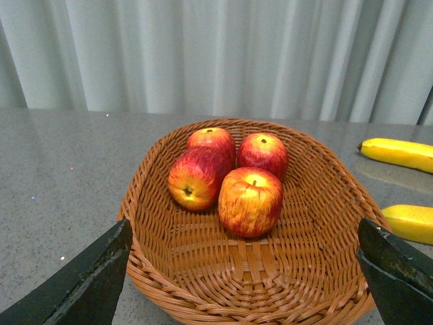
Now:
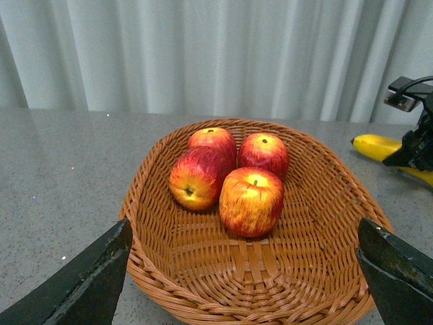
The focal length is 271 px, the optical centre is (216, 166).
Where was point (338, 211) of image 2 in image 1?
[337, 211]
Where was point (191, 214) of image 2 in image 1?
[190, 214]
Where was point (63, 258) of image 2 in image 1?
[62, 258]
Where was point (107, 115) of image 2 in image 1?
[107, 115]
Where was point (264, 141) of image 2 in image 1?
[264, 141]
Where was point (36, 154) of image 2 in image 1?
[35, 154]
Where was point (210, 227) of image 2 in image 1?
[209, 227]
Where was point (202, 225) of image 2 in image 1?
[201, 226]
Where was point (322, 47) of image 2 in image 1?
[321, 47]
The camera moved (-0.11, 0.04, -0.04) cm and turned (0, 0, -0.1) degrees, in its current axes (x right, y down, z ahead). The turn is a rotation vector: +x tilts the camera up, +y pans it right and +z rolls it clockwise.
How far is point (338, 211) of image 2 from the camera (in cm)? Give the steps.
In image 1: (337, 211)
Lens distortion: small
Without the rotation = (337, 211) rotated by (0, 0, 0.1) degrees = (337, 211)
Parallax in x = 337 - 338 = -1 px, too small to triangulate
Estimated depth: about 28.6 cm
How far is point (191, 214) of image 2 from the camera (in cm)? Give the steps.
In image 1: (190, 214)
Lens distortion: small
Without the rotation = (190, 214) rotated by (0, 0, 0.1) degrees = (190, 214)
Parallax in x = 190 - 191 = -1 px, too small to triangulate
Estimated depth: about 31.8 cm
